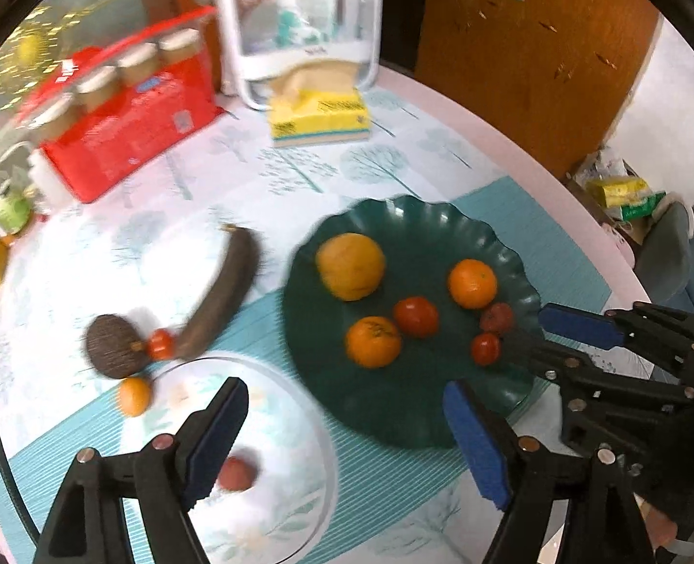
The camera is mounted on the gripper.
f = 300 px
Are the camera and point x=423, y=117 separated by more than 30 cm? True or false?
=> True.
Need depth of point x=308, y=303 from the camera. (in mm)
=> 248
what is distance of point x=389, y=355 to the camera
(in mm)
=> 212
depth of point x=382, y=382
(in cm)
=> 22.5
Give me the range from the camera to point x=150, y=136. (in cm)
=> 34.4
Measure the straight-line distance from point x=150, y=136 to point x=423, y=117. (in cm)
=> 44.2
